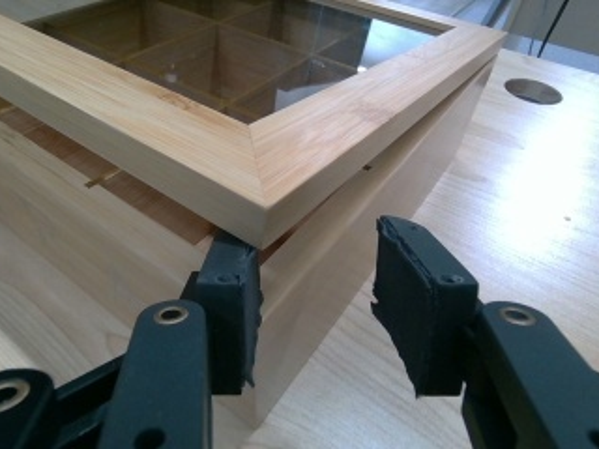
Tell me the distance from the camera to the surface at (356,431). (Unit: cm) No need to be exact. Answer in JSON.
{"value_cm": 16}

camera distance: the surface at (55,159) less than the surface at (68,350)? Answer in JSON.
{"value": true}

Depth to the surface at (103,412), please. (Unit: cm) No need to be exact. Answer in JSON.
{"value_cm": 6}

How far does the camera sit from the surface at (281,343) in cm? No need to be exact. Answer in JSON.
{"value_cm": 12}

